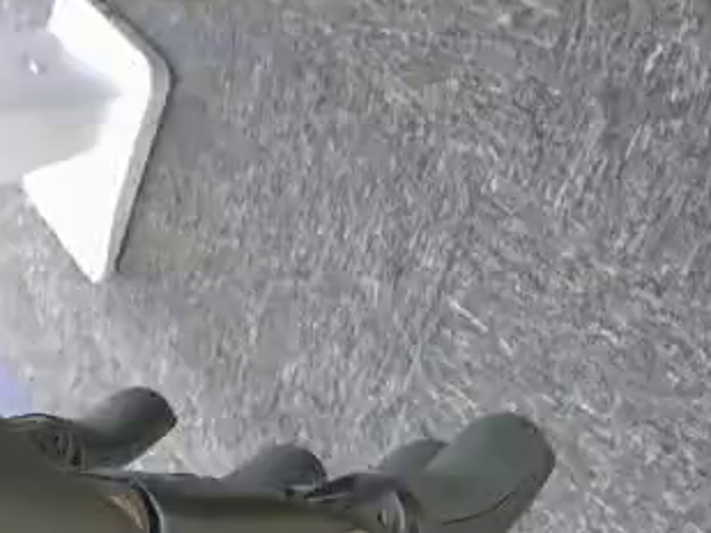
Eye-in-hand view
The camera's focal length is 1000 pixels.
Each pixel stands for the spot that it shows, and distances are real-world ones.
Q: How far does the point at (215, 104) sit from the point at (70, 143)? Roughly is fine.
A: roughly 218 mm
Q: What is the distance between the camera and the point at (215, 104)? Roughly is fine.
A: roughly 1097 mm
Q: How far from the camera would you say the point at (228, 210) is? Roughly is fine.
A: roughly 1094 mm
